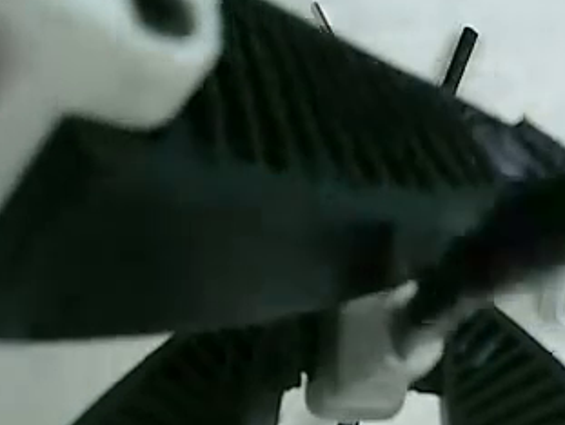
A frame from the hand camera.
Could you estimate how far point (384, 55) is from the camera? Tell me briefly.
Estimated at 0.249 m.

Determine whether point (317, 384) is positioned at a distance of less than 0.3 m from the camera.
Yes.

What's the length of the vector from point (384, 55) to point (440, 358)? Tell me briefly.
roughly 0.160 m

